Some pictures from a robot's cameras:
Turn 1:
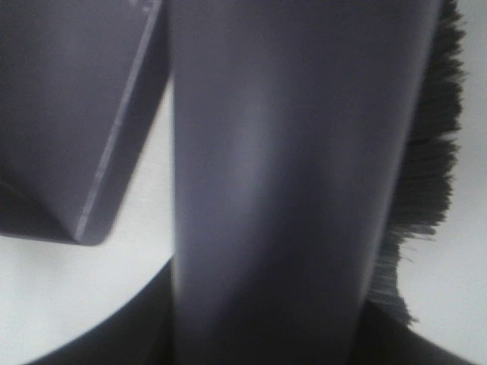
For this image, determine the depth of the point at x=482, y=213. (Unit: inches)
5.0 in or so.
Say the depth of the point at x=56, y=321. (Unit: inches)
6.5 in from the camera.
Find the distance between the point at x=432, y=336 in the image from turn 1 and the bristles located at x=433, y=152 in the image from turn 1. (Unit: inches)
Roughly 3.0 in.
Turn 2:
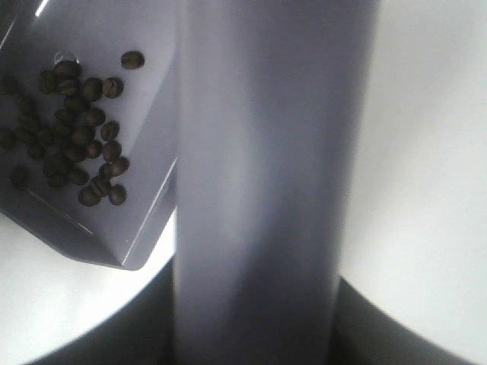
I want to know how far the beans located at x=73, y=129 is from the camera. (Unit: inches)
The camera is 7.1 in from the beans located at x=73, y=129.
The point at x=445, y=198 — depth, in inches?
7.0 in from the camera.
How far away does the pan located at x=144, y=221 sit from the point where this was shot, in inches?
It's roughly 7.6 in from the lens.
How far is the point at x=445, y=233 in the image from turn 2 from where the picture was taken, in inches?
It's roughly 7.2 in from the lens.
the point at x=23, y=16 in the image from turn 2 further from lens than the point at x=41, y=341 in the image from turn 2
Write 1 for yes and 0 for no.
0
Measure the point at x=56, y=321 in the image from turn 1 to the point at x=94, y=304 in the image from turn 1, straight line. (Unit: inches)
I get 0.9 in.
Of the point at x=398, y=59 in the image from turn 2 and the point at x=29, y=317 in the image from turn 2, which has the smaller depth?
The closer one is the point at x=398, y=59 in the image from turn 2.
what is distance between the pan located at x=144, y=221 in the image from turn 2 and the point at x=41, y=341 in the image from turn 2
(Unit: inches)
Roughly 4.0 in in a straight line.
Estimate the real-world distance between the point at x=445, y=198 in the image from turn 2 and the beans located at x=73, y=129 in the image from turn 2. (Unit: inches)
Looks like 7.0 in.
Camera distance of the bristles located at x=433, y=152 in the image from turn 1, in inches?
The depth is 4.7 in.
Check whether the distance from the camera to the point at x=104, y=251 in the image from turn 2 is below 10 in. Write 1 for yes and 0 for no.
1
